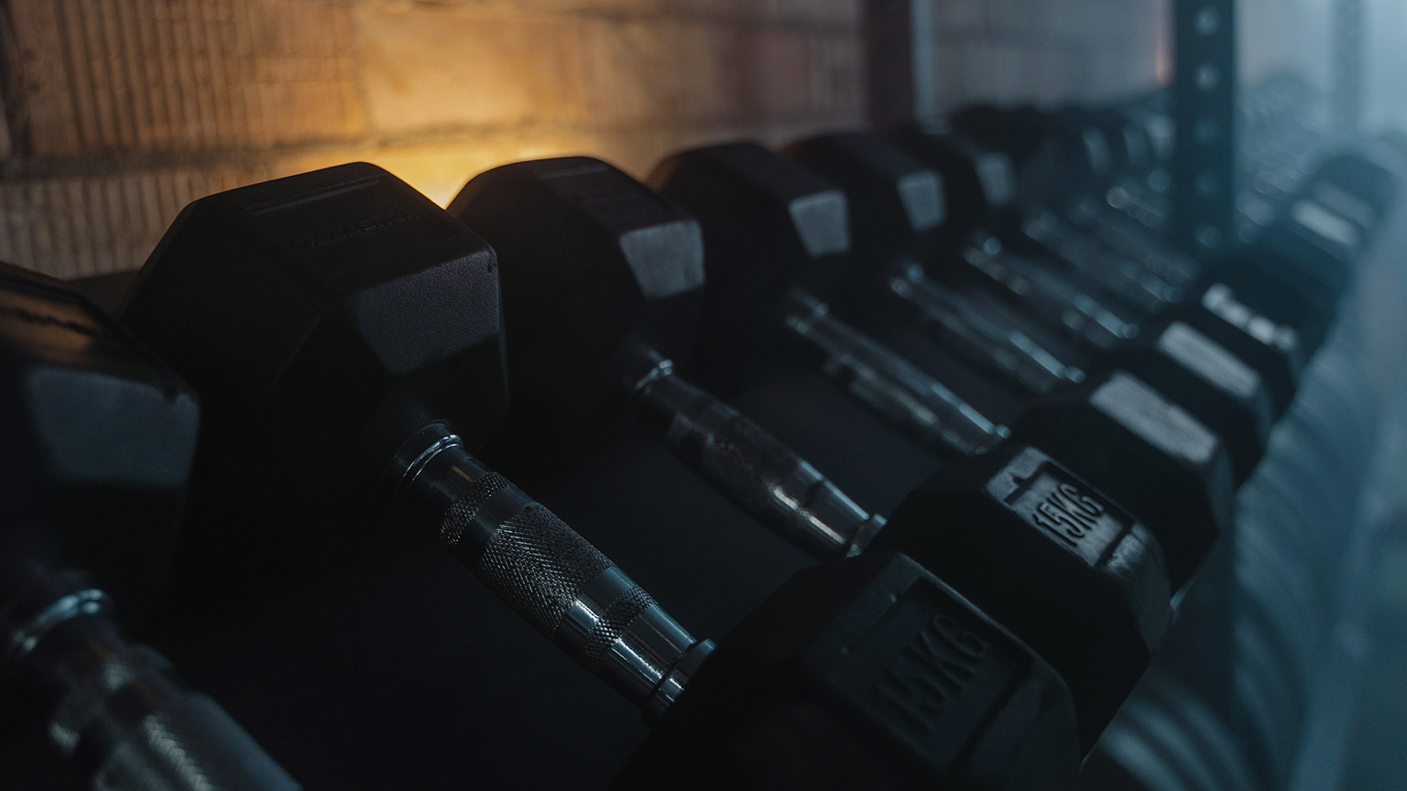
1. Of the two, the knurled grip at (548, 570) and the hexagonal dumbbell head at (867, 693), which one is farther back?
the knurled grip
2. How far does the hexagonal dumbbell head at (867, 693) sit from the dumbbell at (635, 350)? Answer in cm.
roughly 21.3 centimetres
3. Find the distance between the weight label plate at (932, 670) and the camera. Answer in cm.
roughly 37.7 centimetres
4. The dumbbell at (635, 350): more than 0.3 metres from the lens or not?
yes
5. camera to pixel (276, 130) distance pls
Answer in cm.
roughly 60.6 centimetres
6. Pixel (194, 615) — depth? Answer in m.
roughly 0.448 metres
